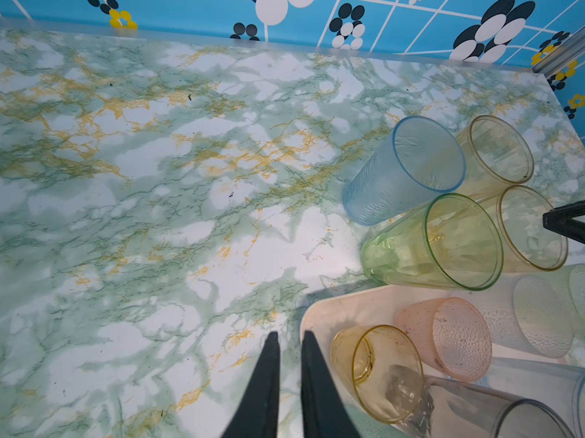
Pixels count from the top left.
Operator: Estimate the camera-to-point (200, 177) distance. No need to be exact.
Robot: 326 millimeters
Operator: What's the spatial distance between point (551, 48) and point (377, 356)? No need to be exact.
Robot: 819 millimeters
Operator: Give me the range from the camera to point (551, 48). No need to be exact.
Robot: 587 millimeters
